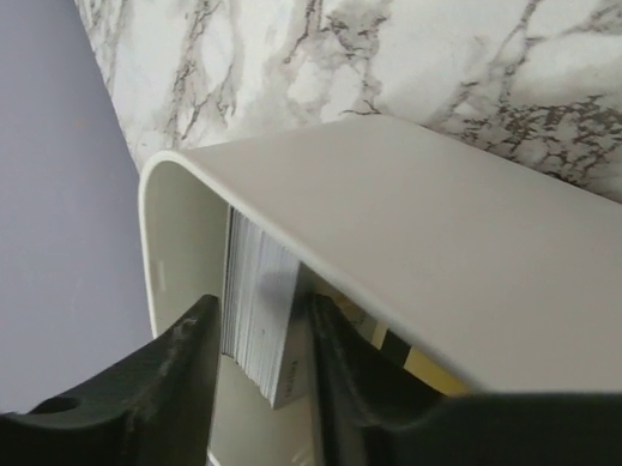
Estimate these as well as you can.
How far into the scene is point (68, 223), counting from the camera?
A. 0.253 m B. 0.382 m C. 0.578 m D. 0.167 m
B
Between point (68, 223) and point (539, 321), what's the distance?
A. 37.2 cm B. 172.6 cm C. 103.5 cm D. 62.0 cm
A
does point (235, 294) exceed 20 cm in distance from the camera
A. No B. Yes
A
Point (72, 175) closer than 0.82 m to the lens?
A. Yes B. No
A
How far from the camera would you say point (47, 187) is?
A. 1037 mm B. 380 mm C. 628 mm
B
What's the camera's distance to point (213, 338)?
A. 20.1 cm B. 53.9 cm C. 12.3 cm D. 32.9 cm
C
